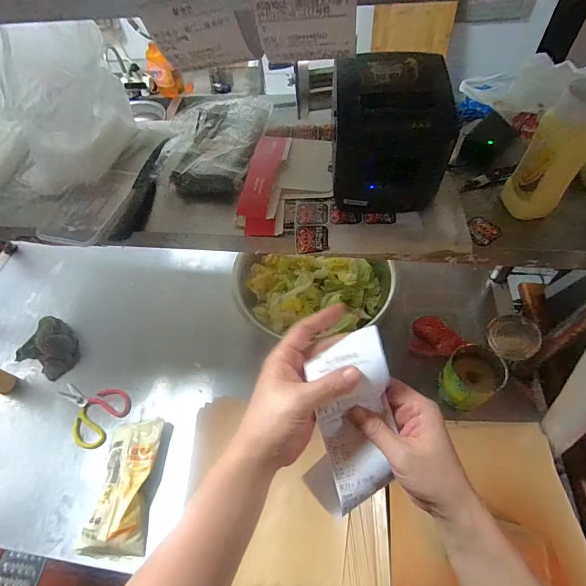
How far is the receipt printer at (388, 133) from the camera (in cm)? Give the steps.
Edge pixels: (395, 52), (395, 214)
True size ≈ 21.6 cm
Apparent size = 214 - 52 = 162 px
Focal length ≈ 350 px
Distance = focal length * true size / apparent size = 350 * 21.6 / 162 = 46.7 cm
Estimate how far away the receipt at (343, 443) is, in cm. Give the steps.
Edge pixels: (351, 333), (348, 512)
True size ≈ 18.5 cm
Apparent size = sqrt((351 - 348)^2 + (512 - 333)^2) = 179 px
Distance = focal length * true size / apparent size = 350 * 18.5 / 179 = 36.2 cm
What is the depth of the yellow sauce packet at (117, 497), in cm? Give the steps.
Edge pixels: (135, 423), (110, 555)
True size ≈ 26.7 cm
Apparent size = sqrt((135 - 110)^2 + (555 - 423)^2) = 134 px
Distance = focal length * true size / apparent size = 350 * 26.7 / 134 = 69.7 cm
